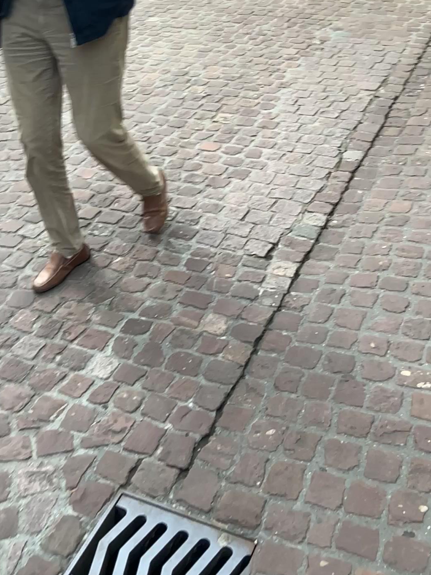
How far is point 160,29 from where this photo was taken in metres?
4.74

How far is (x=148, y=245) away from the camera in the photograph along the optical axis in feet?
8.26

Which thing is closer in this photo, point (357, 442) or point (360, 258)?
point (357, 442)

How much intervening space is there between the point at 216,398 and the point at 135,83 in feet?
8.40

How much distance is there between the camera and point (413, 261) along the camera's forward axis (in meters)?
2.33

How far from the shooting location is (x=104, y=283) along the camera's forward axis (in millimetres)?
2352

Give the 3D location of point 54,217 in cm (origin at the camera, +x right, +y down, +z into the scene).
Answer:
(-58, -25, 235)

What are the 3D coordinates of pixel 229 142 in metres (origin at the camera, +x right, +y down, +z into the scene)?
(0.07, -0.71, 3.22)

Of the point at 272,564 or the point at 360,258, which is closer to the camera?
the point at 272,564

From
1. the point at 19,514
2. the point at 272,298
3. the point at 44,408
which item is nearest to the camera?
the point at 19,514

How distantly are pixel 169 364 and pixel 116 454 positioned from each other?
356 millimetres

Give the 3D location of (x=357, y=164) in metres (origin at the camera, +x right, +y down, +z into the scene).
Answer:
(0.64, -0.56, 2.99)

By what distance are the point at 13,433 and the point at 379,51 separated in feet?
11.0

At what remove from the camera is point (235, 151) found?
10.3ft

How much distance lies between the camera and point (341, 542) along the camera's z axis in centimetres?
151

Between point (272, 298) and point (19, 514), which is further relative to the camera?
point (272, 298)

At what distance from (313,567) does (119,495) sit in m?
0.50

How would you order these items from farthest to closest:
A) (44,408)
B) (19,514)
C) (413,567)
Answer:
(44,408) → (19,514) → (413,567)

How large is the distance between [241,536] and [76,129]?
1364 millimetres

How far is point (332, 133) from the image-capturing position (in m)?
3.26

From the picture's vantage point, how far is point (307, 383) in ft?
6.31

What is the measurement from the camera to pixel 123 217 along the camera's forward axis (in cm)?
269

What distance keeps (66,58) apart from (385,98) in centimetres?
207
